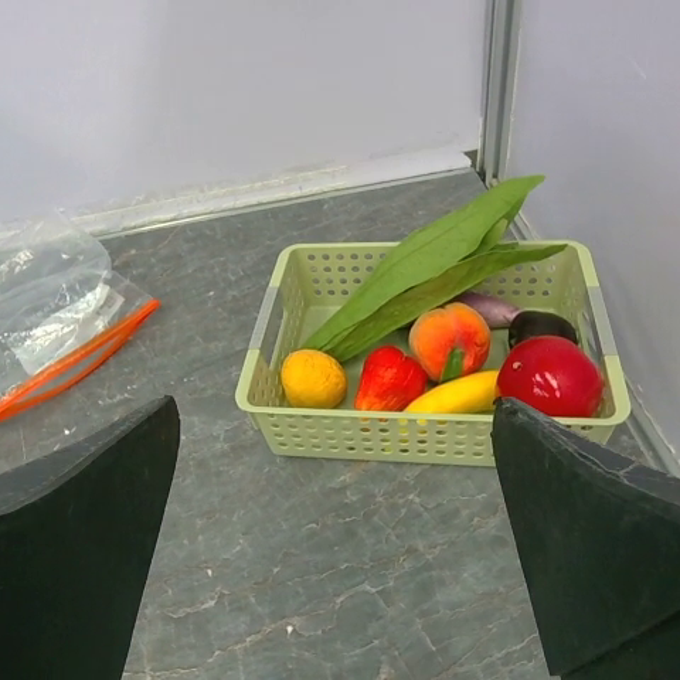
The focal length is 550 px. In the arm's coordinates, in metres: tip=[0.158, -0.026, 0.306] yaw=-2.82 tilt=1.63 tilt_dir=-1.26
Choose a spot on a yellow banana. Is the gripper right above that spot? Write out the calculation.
Yellow banana: at (471, 393)
Going straight down, the gripper lands at: (400, 667)
Offset right in the picture ≈ 0.077 m
Offset up in the picture ≈ 0.196 m
Picture right, in the arm's axes = (cos(yaw), sin(yaw)) = (cos(-2.82), sin(-2.82)) = (-0.949, -0.316)
Picture up, in the arm's axes = (-sin(yaw), cos(yaw)) = (0.316, -0.949)
Move = offset right × picture right + offset up × picture up = 0.077 × (-0.949, -0.316) + 0.196 × (0.316, -0.949) = (-0.011, -0.210) m
New position = tip + move = (0.158, -0.026) + (-0.011, -0.210) = (0.147, -0.236) m
Length of the move = √((-0.011)² + (-0.210)²) = 0.210 m
Lined up (within 0.02 m)? 0.210 ≥ 0.02, so no
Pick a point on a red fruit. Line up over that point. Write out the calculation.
Red fruit: at (546, 371)
Going straight down, the gripper lands at: (400, 667)
Offset right in the picture ≈ 0.125 m
Offset up in the picture ≈ 0.169 m
Picture right, in the arm's axes = (cos(yaw), sin(yaw)) = (cos(-2.82), sin(-2.82)) = (-0.949, -0.316)
Picture up, in the arm's axes = (-sin(yaw), cos(yaw)) = (0.316, -0.949)
Move = offset right × picture right + offset up × picture up = 0.125 × (-0.949, -0.316) + 0.169 × (0.316, -0.949) = (-0.065, -0.200) m
New position = tip + move = (0.158, -0.026) + (-0.065, -0.200) = (0.093, -0.226) m
Length of the move = √((-0.065)² + (-0.200)²) = 0.210 m
Lined up to begin with (within 0.02 m)? 0.210 ≥ 0.02, so no
